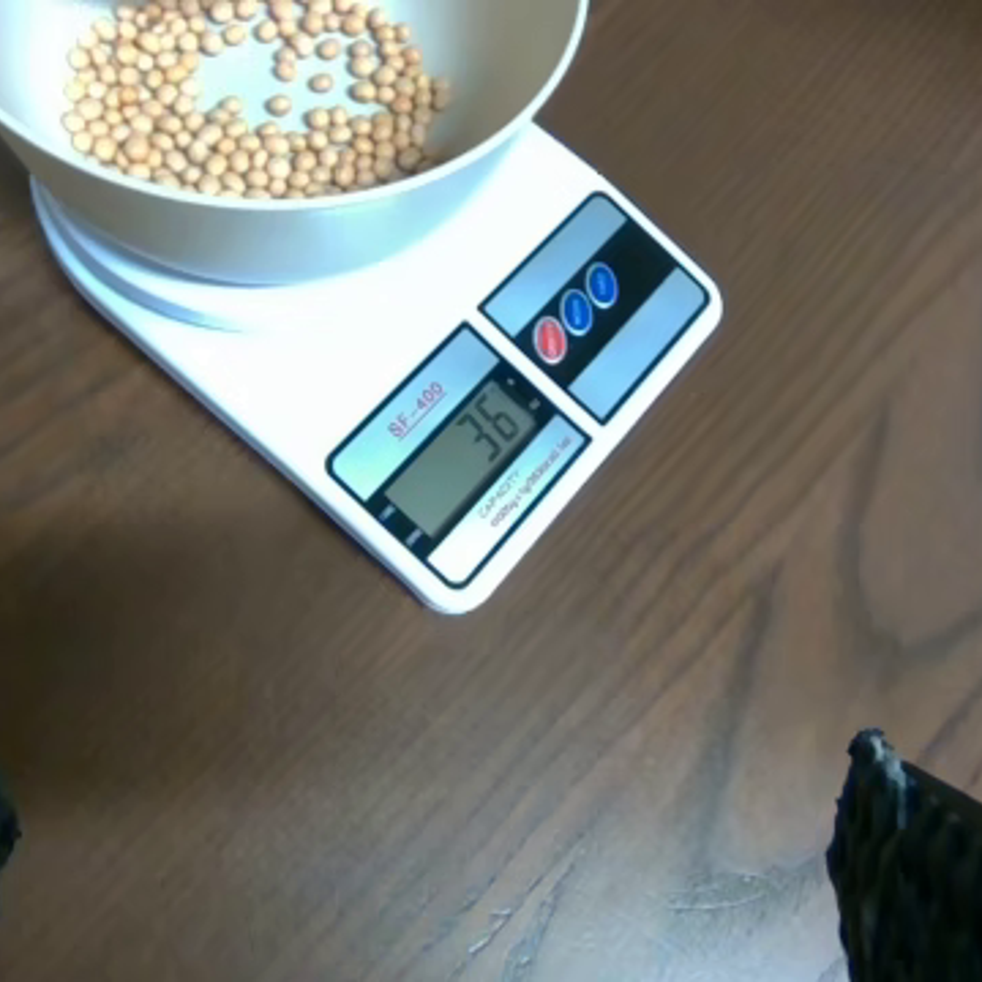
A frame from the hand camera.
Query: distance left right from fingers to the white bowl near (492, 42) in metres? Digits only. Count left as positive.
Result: -0.018
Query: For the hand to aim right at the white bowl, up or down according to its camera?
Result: up
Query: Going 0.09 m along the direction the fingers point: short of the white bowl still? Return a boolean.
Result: true
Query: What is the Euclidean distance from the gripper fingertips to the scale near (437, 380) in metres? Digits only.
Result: 0.191
